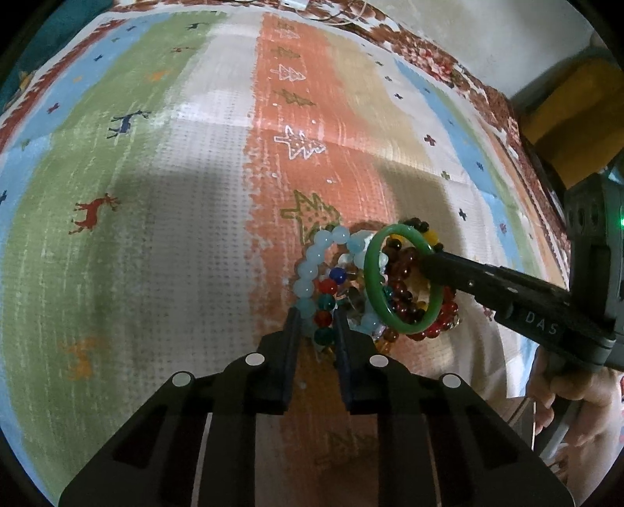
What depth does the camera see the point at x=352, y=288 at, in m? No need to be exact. 0.14 meters
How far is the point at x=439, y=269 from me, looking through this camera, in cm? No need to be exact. 15 centimeters
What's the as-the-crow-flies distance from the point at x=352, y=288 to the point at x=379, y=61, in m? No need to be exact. 0.49 meters
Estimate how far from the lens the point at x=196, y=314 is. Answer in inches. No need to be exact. 4 inches
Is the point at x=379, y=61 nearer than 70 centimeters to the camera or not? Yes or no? yes
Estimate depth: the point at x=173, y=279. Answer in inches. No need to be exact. 4 inches
